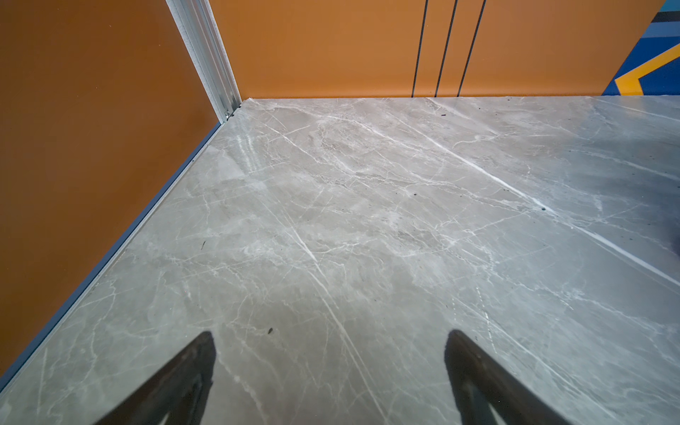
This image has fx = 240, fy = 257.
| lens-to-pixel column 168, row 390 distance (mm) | 67 |
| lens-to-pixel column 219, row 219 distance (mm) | 248 |
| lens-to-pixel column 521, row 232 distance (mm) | 206 |
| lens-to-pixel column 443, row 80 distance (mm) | 389 |
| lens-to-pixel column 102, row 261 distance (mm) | 258 |
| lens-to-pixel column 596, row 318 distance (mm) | 159 |
